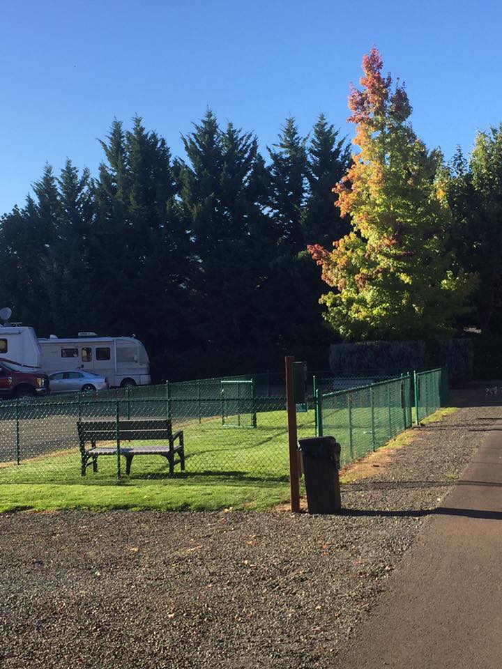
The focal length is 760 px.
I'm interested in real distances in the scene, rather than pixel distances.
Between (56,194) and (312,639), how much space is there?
51.2m

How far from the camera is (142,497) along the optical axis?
9812 mm

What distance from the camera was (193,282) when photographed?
48.4m

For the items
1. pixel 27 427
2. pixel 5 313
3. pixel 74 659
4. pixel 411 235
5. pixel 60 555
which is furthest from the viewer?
pixel 5 313

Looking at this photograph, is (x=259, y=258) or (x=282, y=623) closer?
(x=282, y=623)

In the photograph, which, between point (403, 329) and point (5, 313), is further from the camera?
point (5, 313)

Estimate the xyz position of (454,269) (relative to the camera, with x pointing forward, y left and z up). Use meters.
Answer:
(37.31, -10.03, 3.22)

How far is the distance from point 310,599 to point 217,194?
44182 millimetres

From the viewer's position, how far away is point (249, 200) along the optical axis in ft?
156

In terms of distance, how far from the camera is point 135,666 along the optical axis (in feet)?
14.7

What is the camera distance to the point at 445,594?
219 inches

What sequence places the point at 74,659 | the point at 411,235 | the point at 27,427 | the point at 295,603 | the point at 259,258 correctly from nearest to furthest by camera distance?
the point at 74,659, the point at 295,603, the point at 27,427, the point at 411,235, the point at 259,258

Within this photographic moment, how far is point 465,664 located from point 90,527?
5.08m

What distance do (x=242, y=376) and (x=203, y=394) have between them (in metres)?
2.34

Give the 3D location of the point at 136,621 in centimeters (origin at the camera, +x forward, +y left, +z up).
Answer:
(524, 79, -199)

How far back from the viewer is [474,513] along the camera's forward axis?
8.23m

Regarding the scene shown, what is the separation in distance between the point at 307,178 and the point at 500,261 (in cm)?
1448

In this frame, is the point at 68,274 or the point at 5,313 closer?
the point at 5,313

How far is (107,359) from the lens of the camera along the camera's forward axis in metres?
37.8

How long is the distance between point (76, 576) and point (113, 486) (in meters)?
4.67

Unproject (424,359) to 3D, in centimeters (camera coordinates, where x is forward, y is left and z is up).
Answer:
(3094, -712, -101)

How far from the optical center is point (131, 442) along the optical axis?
16.2 m

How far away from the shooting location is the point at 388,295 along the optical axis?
31156 millimetres
